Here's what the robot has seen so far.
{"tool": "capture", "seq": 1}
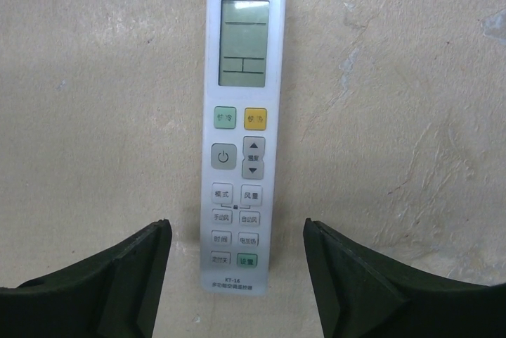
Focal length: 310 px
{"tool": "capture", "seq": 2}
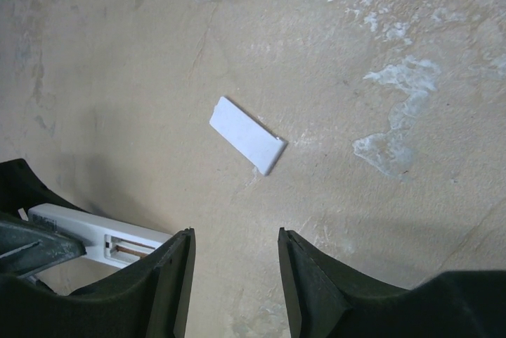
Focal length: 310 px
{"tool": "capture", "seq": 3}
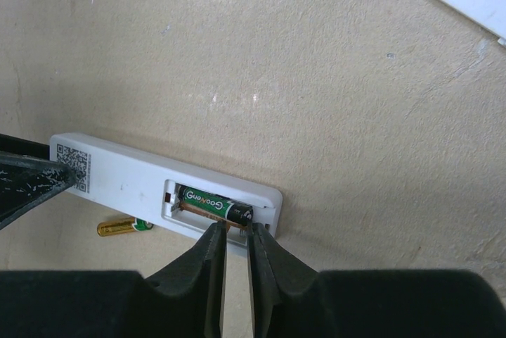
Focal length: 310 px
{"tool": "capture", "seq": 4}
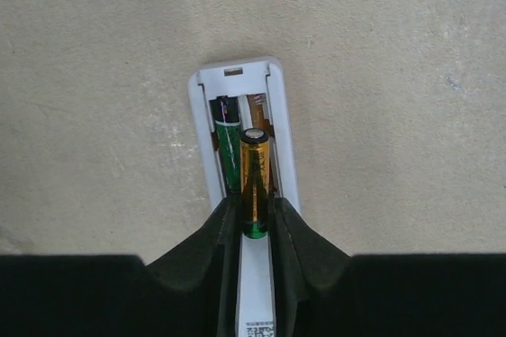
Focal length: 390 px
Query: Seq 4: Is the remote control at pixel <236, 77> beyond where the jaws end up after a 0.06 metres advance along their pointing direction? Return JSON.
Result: {"estimate": false}
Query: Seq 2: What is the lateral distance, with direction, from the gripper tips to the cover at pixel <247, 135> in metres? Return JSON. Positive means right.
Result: {"right_m": 0.007}
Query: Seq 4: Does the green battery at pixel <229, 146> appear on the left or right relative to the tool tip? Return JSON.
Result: {"estimate": "left"}
